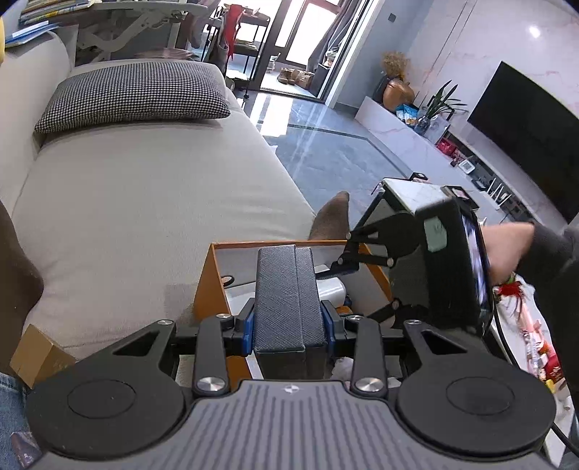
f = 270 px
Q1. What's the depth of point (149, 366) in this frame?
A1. About 62 mm

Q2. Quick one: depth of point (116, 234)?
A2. About 322 mm

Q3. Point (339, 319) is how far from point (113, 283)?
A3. About 295 mm

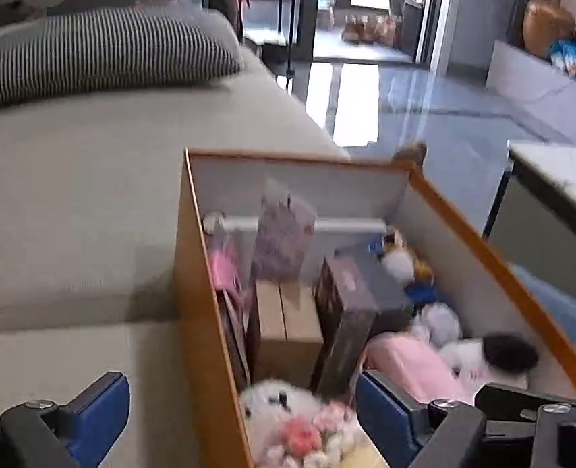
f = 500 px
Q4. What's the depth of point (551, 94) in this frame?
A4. About 2335 mm

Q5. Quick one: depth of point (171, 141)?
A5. About 666 mm

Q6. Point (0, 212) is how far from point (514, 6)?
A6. About 2959 mm

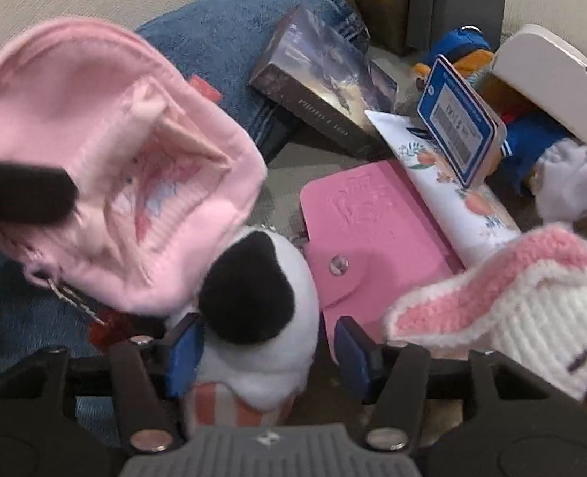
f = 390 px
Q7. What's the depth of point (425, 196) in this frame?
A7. About 188 mm

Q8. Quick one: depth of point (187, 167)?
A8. About 142 mm

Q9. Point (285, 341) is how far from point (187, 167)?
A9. About 72 mm

